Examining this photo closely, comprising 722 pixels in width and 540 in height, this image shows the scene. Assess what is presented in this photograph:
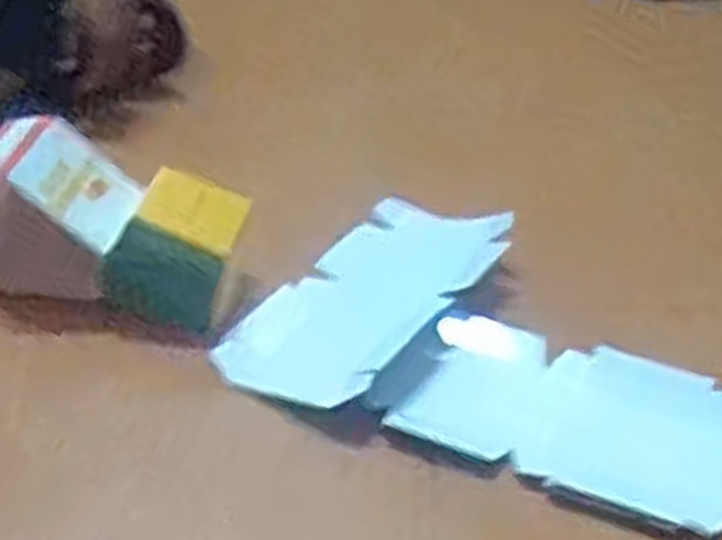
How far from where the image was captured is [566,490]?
33.75 inches

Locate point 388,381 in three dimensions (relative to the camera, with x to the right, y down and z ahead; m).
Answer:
(0.023, 0.094, 0.927)

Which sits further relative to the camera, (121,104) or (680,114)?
(680,114)

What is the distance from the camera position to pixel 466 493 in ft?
2.83

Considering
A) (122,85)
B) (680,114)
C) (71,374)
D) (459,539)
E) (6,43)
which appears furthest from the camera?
(680,114)

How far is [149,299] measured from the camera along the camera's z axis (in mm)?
983

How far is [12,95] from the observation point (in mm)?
1185

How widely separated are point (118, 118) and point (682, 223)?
794mm

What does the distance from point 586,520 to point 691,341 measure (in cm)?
73.7

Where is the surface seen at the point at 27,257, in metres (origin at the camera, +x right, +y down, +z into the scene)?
(-0.297, -0.011, 0.986)

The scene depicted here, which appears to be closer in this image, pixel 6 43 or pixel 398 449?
pixel 398 449

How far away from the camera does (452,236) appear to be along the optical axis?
107.0cm

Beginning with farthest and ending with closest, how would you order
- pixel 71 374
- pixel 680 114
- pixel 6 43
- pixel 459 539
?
1. pixel 680 114
2. pixel 6 43
3. pixel 71 374
4. pixel 459 539

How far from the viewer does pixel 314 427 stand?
0.90 m

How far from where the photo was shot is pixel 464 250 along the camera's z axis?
1048mm

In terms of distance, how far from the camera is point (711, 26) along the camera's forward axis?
1668mm

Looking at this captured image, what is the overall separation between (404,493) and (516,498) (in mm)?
88

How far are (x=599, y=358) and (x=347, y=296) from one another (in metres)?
0.23

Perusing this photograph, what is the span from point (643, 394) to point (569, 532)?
16.7 centimetres

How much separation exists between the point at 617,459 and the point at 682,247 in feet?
2.49

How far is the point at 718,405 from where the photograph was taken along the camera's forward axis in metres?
0.94

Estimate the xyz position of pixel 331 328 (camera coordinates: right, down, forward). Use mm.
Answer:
(-26, 52, 972)

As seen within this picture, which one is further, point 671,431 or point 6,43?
point 6,43
